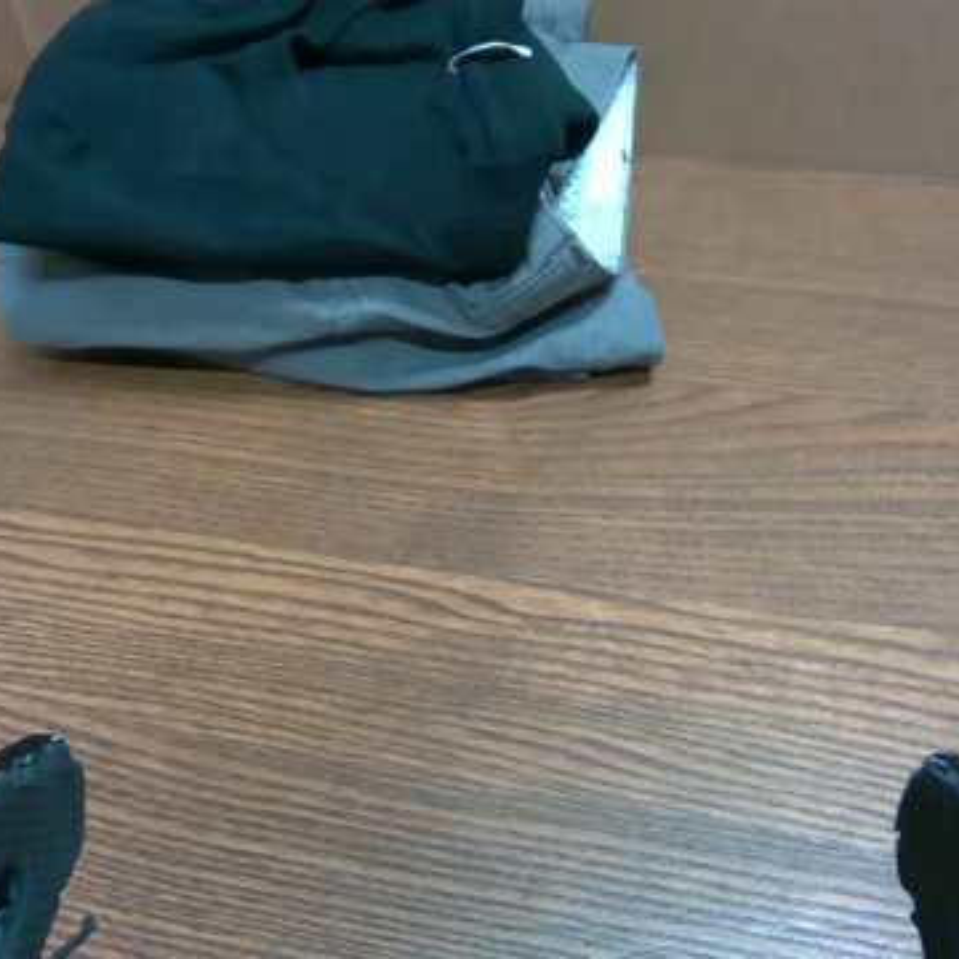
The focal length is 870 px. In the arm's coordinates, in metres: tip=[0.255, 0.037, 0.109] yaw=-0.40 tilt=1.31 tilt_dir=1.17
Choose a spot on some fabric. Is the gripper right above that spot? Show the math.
Fabric: pixel (249, 137)
Where the gripper would land: below the picture
Gap right in the picture ≈ -0.094 m
Gap up in the picture ≈ 0.278 m
Picture right, in the arm's axes = (cos(yaw), sin(yaw)) = (cos(-0.40), sin(-0.40)) = (0.921, -0.389)
Picture up, in the arm's axes = (-sin(yaw), cos(yaw)) = (0.389, 0.921)
Move = gap right × picture right + gap up × picture up = -0.094 × (0.921, -0.389) + 0.278 × (0.389, 0.921) = (0.022, 0.293) m
Goal = tip + move = (0.255, 0.037) + (0.022, 0.293) = (0.277, 0.330) m
Length of the move = √(0.022² + 0.293²) = 0.294 m
Lined up (within 0.02 m)? 0.294 ≥ 0.02, so no
